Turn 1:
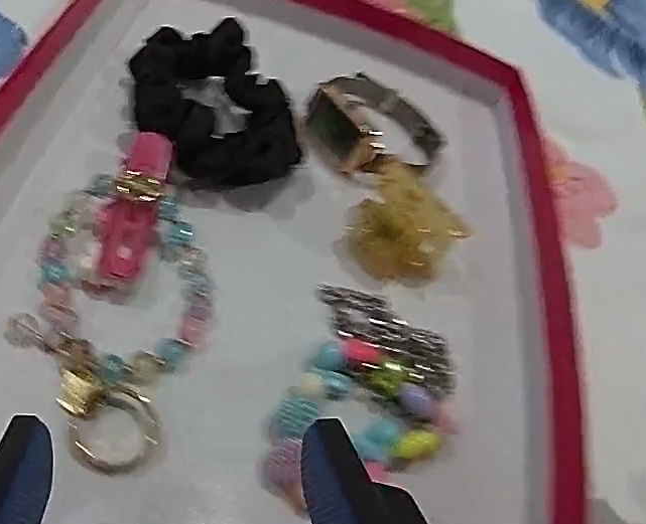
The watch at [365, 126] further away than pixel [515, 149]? No
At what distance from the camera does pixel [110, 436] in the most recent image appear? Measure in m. 0.154
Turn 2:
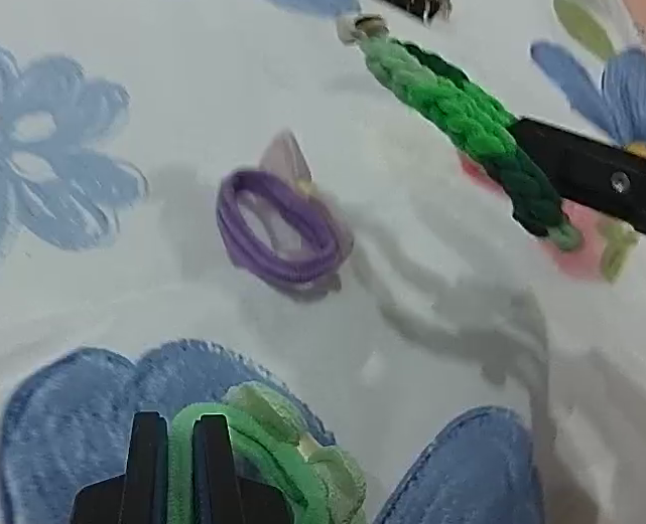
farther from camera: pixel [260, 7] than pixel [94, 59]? Yes
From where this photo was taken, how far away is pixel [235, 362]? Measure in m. 0.170
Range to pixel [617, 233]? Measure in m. 0.300
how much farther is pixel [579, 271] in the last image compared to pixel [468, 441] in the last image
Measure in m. 0.093
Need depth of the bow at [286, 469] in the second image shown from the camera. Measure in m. 0.138
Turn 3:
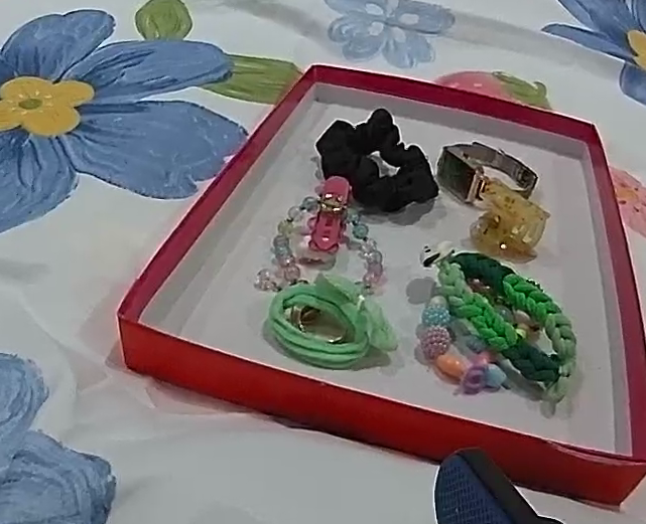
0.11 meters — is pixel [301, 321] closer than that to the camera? No
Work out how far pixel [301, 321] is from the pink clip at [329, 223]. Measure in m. 0.070
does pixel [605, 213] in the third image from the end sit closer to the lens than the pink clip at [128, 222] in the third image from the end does No
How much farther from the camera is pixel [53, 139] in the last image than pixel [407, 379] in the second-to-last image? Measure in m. 0.152
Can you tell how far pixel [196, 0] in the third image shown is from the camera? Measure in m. 0.498
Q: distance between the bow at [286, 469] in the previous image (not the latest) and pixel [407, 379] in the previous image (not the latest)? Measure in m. 0.067
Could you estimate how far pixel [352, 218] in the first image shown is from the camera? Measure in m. 0.238
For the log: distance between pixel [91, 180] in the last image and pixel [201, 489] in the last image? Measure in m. 0.212
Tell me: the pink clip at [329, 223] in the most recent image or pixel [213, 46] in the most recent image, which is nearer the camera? pink clip at [329, 223] in the most recent image
